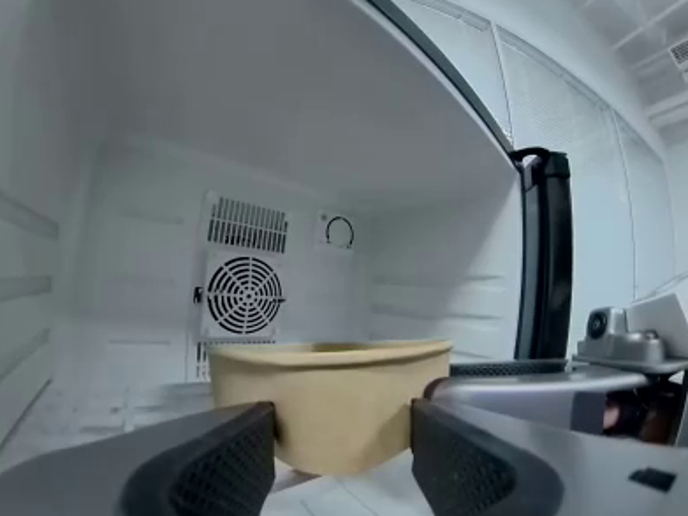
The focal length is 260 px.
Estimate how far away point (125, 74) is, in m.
0.117
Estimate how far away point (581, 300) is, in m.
0.772
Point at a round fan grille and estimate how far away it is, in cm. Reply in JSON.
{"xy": [245, 289], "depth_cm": 26.4}
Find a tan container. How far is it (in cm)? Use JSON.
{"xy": [342, 398], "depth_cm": 8.5}
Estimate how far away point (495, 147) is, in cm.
19.4
